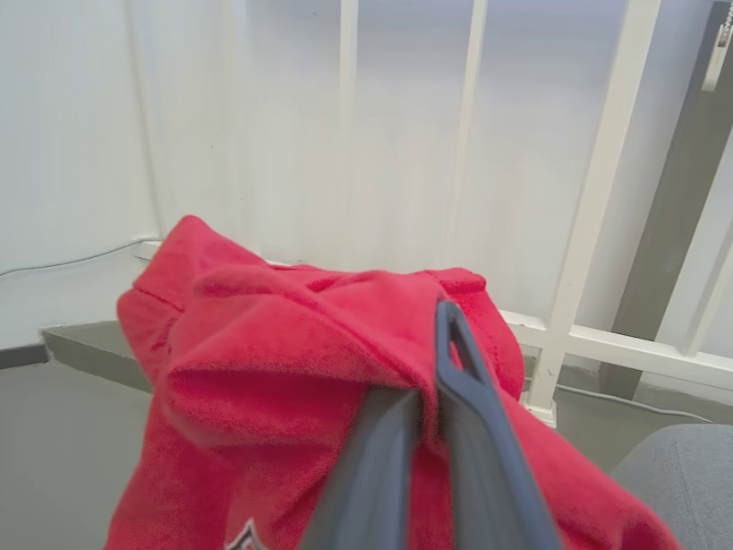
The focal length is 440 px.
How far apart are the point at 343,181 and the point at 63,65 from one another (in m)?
0.532

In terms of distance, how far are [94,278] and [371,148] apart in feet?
2.131

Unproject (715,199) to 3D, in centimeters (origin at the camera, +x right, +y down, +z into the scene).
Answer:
(62.1, -13.6, 70.8)

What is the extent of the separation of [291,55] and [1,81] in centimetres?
51.1

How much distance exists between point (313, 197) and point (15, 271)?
0.612 meters

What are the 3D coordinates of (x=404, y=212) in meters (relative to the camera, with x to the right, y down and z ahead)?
(0.088, -0.141, 0.998)

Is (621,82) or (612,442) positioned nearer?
(621,82)

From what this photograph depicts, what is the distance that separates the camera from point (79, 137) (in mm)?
855

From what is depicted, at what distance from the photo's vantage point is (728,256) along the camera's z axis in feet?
1.860

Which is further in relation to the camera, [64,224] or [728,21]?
[64,224]

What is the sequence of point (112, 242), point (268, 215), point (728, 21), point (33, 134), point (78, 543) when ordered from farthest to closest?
point (268, 215) → point (112, 242) → point (33, 134) → point (78, 543) → point (728, 21)

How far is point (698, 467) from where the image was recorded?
14.10 inches

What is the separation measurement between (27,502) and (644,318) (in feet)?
3.634

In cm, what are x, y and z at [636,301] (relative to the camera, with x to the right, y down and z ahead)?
(53.6, 5.3, 81.2)

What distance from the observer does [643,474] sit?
0.403 m

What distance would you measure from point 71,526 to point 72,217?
22.03 inches

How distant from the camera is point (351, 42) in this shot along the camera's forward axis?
0.672 m

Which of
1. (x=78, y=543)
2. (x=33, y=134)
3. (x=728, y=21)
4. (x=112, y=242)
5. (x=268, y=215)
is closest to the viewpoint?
(x=728, y=21)

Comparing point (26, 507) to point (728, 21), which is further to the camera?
point (26, 507)

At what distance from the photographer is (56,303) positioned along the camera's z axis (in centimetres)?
96.8

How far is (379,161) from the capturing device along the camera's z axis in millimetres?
976

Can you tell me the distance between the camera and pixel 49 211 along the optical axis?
891mm

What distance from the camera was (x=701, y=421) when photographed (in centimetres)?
76.9
